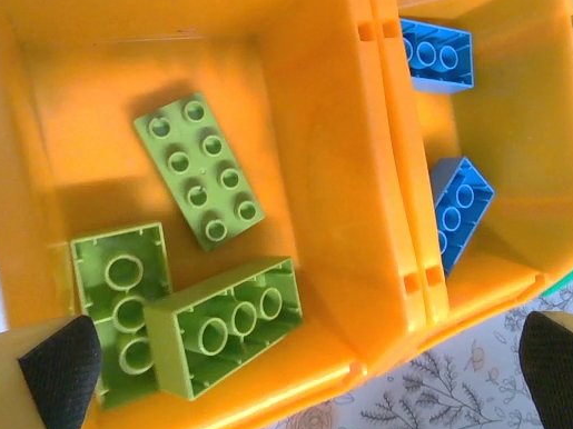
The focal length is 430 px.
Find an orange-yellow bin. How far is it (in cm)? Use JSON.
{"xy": [87, 20], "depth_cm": 15.2}
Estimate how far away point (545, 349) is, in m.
0.085
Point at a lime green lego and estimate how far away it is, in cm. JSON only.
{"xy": [213, 326], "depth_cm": 16.2}
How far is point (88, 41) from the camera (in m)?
0.172
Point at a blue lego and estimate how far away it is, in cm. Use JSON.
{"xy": [437, 50], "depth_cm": 23.4}
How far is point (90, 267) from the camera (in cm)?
15.8
